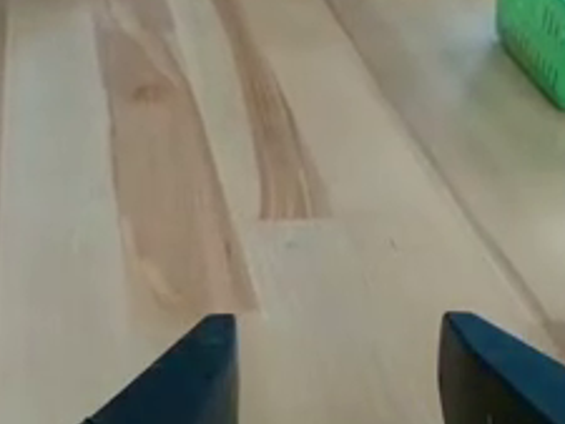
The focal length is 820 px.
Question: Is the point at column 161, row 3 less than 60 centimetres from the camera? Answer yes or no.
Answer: yes

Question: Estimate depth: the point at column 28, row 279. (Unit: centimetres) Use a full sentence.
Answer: The z-distance from the camera to the point at column 28, row 279 is 27.4 centimetres.

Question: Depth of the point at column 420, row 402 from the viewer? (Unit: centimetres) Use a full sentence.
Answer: Measured from the camera, the point at column 420, row 402 is 25.4 centimetres away.

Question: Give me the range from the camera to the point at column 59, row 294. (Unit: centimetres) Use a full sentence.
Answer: The point at column 59, row 294 lies at roughly 27.1 centimetres from the camera.

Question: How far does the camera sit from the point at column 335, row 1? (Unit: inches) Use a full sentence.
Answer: The camera sees the point at column 335, row 1 at a depth of 19.6 inches.

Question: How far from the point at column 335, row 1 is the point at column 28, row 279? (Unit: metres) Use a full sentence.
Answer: As the crow flies, the point at column 28, row 279 to the point at column 335, row 1 is 0.295 metres.

